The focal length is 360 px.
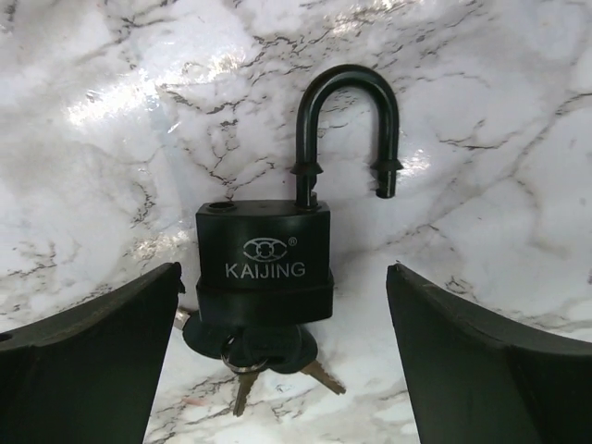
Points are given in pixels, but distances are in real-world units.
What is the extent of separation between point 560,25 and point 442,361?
135mm

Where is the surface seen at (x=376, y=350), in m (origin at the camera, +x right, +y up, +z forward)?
(0.042, -0.066, 0.192)

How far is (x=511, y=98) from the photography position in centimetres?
14.6

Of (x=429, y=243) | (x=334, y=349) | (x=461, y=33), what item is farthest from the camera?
(x=334, y=349)

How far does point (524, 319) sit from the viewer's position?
0.615 ft

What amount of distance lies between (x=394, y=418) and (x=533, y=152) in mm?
162

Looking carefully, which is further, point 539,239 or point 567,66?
point 539,239

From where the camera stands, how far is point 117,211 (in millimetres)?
159

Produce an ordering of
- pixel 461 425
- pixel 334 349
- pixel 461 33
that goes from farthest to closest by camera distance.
1. pixel 334 349
2. pixel 461 33
3. pixel 461 425

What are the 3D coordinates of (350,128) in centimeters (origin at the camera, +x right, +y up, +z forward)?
(2.1, 4.0, 14.8)

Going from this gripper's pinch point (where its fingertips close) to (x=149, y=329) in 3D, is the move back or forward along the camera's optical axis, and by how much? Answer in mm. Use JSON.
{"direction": "back", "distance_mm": 31}

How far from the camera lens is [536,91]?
0.145 metres

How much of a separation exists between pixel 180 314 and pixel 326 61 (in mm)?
134

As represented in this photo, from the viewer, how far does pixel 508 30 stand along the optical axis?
137 mm

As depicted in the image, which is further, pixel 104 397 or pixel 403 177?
pixel 403 177

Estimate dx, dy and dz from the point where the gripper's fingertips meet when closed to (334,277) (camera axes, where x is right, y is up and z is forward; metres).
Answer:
(0.024, -0.006, 0.025)

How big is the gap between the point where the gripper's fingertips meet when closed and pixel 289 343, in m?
0.037

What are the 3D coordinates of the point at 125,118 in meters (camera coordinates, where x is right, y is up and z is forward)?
(-0.070, 0.043, 0.144)

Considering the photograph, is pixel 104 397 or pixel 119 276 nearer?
pixel 104 397

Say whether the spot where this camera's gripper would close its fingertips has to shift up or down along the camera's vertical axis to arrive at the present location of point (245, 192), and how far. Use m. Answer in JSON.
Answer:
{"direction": "up", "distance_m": 0.033}

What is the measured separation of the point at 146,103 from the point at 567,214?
0.191 metres

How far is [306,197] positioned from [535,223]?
0.110 m

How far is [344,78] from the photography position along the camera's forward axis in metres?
0.135

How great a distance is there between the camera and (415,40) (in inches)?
5.39

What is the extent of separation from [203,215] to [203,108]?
0.141 ft

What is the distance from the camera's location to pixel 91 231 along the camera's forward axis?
0.162m

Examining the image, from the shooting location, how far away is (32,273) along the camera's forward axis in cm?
16.9
